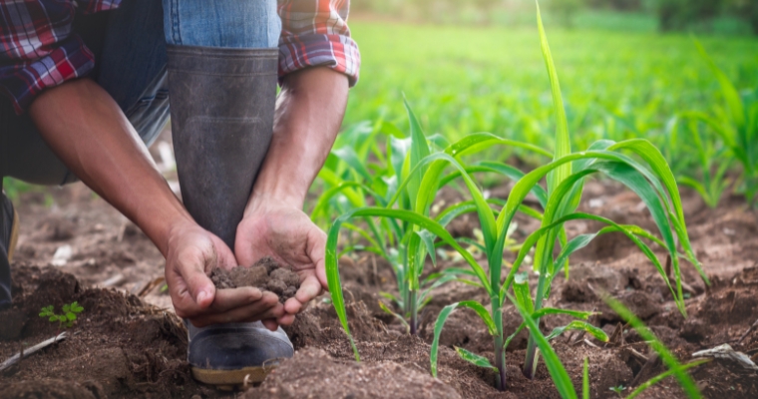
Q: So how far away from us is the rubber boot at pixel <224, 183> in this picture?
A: Estimated at 39in.
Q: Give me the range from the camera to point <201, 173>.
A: That's 38in.
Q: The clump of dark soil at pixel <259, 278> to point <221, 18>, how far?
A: Estimated: 12in.
